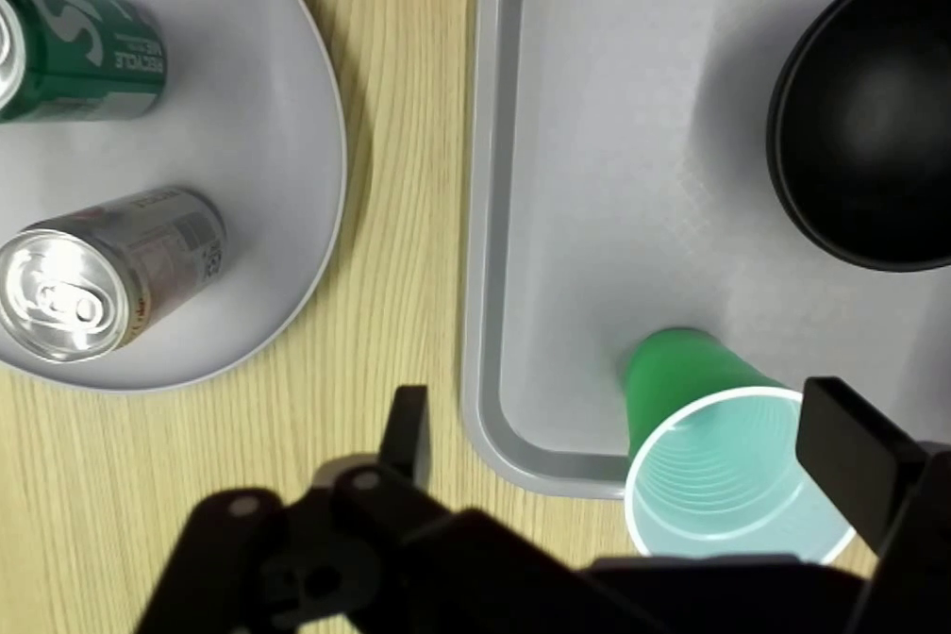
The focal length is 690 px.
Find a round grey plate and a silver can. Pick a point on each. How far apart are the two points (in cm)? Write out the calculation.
Round grey plate: at (238, 139), depth ≈ 34.5 cm
Silver can: at (104, 266), depth ≈ 26.1 cm
Offset across the image ≈ 7.4 cm
Depth offset = 34.5 - 26.1 = 8.4 cm
Straight-line distance = √(offset across the image² + depth offset²) = √(7.4² + 8.4²) = 11.2 cm
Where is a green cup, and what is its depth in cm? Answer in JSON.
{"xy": [725, 497], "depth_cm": 32.4}
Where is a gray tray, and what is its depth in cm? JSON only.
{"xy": [636, 238], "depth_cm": 35.4}
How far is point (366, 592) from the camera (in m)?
0.105
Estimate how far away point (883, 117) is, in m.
0.325
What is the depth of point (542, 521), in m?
0.412
